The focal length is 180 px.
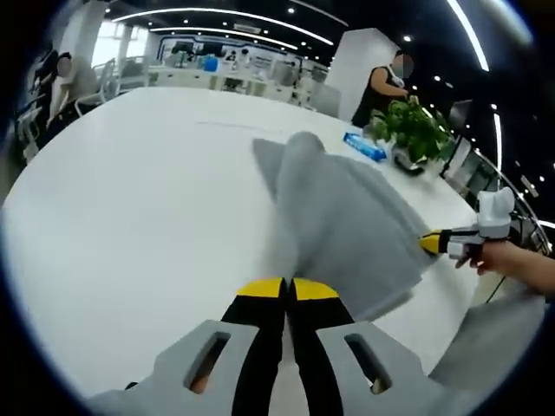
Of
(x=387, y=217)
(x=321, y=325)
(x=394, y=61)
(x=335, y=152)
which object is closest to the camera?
(x=321, y=325)

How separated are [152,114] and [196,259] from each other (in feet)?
1.471

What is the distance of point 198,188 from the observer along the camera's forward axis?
0.209m

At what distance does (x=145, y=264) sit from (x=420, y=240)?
396 mm

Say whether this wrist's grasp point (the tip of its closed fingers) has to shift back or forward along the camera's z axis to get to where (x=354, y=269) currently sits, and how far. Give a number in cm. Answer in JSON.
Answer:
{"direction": "forward", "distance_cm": 4.1}

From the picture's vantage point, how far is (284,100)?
2386mm

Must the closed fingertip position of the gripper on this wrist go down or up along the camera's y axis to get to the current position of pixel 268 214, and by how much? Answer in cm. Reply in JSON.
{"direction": "up", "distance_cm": 3.6}

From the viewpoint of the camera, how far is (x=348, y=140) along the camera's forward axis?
0.633 m

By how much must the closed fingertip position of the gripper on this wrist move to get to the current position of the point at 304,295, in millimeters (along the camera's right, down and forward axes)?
(13, -1, -36)

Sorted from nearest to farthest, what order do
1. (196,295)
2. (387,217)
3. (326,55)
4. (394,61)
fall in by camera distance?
(196,295), (387,217), (394,61), (326,55)

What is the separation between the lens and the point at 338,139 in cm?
63.8

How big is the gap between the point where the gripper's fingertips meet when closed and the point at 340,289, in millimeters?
63

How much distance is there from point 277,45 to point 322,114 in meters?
5.578

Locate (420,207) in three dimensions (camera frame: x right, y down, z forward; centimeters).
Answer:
(37.1, 1.6, 40.7)

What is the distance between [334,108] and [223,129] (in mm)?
2229

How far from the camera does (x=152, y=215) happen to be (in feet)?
0.507

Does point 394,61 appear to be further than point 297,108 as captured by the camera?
Yes

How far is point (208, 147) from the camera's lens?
11.53 inches

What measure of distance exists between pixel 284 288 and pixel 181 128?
0.377 meters

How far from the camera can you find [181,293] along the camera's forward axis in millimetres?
113

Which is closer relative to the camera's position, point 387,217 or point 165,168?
point 165,168

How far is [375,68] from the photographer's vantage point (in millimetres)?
1211

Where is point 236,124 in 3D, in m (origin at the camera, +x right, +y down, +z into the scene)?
(-0.124, -0.197, 0.428)

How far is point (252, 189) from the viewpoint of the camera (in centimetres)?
24.0

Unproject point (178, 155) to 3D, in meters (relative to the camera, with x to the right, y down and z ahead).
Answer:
(-0.168, -0.073, 0.248)

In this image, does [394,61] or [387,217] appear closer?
[387,217]

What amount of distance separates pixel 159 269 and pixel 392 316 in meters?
0.229
